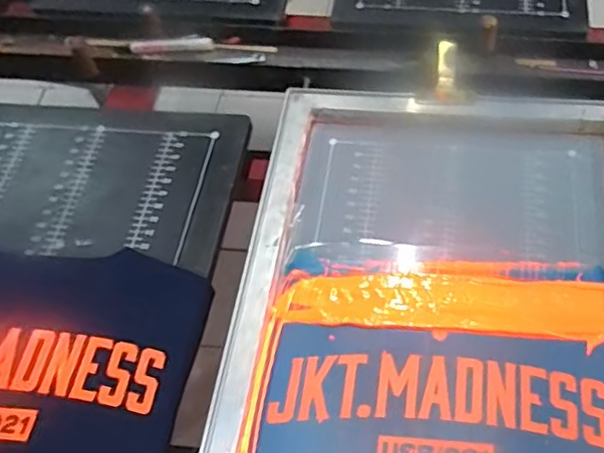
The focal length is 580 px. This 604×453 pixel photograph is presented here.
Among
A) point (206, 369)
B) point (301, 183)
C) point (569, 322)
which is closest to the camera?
point (569, 322)

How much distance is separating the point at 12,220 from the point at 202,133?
0.256 meters

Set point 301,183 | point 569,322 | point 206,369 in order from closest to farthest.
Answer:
point 569,322
point 206,369
point 301,183

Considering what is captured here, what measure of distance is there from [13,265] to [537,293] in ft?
2.041

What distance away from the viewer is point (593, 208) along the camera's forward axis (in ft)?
2.172

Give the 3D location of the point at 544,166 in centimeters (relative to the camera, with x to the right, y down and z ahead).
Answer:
(30.9, -7.7, 70.6)

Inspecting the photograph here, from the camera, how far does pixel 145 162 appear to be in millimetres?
822

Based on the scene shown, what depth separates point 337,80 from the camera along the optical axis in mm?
845

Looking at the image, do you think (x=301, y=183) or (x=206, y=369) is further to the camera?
(x=301, y=183)

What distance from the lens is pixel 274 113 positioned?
837 millimetres

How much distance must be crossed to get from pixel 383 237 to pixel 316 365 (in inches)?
7.10

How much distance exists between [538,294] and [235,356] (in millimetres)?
340

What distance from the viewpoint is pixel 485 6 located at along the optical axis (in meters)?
0.899

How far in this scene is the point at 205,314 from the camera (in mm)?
710

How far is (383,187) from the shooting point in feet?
2.448

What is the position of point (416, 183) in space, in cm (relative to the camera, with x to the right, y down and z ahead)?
(14.9, -5.3, 73.3)

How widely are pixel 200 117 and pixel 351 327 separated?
0.383m

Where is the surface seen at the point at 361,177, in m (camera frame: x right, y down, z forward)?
(0.082, -0.061, 0.762)

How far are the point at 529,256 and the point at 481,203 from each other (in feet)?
0.304

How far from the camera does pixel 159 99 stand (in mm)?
909

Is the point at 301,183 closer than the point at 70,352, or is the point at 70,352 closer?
the point at 70,352

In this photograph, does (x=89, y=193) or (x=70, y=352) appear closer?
(x=70, y=352)

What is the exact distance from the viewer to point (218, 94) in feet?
2.874
